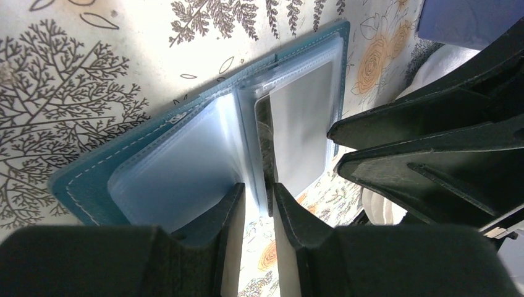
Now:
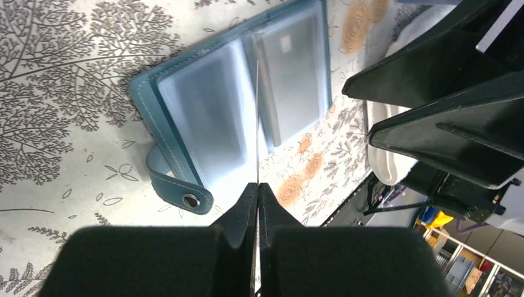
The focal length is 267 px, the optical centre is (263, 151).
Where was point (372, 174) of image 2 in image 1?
[363, 213]
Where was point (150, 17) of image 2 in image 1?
[87, 60]
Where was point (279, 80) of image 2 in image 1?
[281, 140]
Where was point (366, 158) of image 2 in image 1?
[360, 199]
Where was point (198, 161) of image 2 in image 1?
hidden
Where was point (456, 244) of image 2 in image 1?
hidden
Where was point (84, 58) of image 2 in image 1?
out of view
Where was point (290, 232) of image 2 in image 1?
on the gripper
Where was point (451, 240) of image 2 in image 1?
hidden
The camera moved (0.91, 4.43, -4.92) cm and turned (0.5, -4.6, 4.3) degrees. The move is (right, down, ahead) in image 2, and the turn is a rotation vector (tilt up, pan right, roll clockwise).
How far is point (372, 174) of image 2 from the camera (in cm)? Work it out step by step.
Match in image 1: (363, 213)
Lens distortion: small
Corrected for the turn = (363, 213) rotated by (-0.5, 4.6, -4.3) degrees = (393, 209)
Shift in y = 209 - 174 = 35 px
Pixels from centre = 209 - 151 = 58 px
Depth = (focal length × move down - pixels from centre × move ahead) / shift = (267 × 4.43 - 58 × (-4.92)) / 35 = (1182.81 - (-285.36)) / 35 = 1468.17 / 35 = 41.9 cm
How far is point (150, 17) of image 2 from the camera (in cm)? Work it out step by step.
Match in image 1: (87, 60)
Lens distortion: small
Corrected for the turn = (87, 60) rotated by (-0.5, 4.6, -4.3) degrees = (111, 79)
Shift in y = 79 - 17 = 62 px
Pixels from centre = 79 - 151 = -72 px
Depth = (focal length × move down - pixels from centre × move ahead) / shift = (267 × 4.43 - (-72) × (-4.92)) / 62 = (1182.81 - 354.24) / 62 = 828.57 / 62 = 13.4 cm
